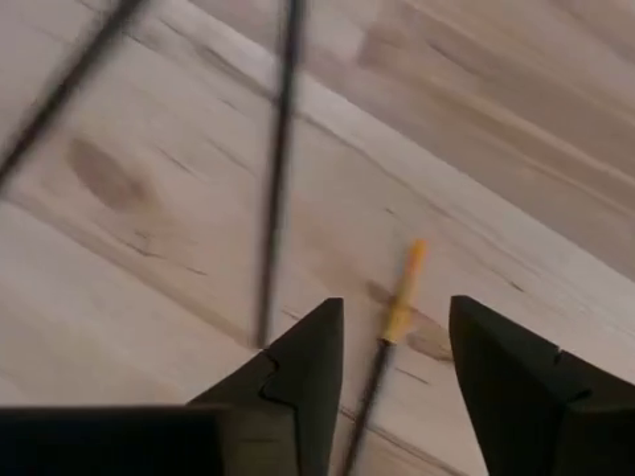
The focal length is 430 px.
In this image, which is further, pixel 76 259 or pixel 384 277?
pixel 76 259

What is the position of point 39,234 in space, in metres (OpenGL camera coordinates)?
(-0.106, 0.001, -0.176)

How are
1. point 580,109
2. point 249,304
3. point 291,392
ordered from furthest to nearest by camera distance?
point 249,304 → point 580,109 → point 291,392

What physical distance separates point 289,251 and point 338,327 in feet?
0.19

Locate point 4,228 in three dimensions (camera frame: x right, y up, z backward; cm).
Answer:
(-12.1, 0.4, -18.1)

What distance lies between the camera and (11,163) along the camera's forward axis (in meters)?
0.17

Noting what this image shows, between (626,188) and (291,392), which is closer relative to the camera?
(291,392)

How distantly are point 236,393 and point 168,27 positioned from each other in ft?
0.38

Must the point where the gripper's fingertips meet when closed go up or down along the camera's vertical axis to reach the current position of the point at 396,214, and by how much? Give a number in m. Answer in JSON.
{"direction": "up", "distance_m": 0.026}

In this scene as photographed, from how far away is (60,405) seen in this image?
20.5cm

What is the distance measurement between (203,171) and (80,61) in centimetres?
5.3

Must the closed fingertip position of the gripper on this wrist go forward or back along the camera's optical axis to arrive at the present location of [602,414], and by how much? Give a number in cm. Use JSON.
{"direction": "back", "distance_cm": 6.1}

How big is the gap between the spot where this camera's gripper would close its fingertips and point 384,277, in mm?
29

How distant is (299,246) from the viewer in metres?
0.14

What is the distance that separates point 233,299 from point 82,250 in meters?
0.06

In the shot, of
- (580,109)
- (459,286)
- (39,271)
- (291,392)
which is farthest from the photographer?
(39,271)

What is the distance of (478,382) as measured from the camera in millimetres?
83

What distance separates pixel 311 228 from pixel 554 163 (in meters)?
0.07

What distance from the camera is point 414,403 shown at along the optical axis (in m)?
0.15

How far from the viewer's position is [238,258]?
151 millimetres

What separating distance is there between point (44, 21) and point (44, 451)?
153 mm

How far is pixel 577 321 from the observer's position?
120 mm

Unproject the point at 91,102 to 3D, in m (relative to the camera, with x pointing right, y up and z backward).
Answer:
(-0.074, 0.045, -0.150)

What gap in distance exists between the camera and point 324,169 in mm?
131

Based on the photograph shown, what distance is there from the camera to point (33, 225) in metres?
0.18

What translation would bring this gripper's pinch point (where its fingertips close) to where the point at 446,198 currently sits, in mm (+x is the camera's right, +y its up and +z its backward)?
(15, 30, -15)

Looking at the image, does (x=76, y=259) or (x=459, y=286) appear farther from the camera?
(x=76, y=259)
